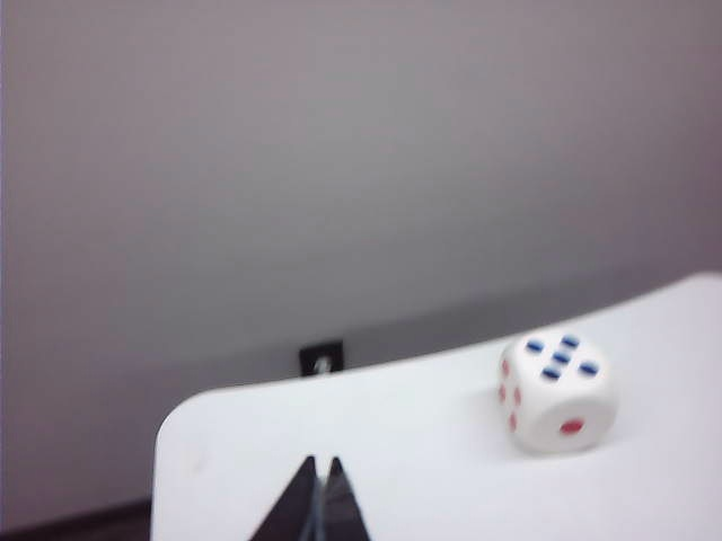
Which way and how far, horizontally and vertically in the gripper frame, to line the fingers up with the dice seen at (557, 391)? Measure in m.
Right 0.164 metres; down 0.218 metres
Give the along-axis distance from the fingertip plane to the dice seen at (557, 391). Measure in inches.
10.5 inches
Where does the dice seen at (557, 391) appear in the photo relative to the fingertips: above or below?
Above
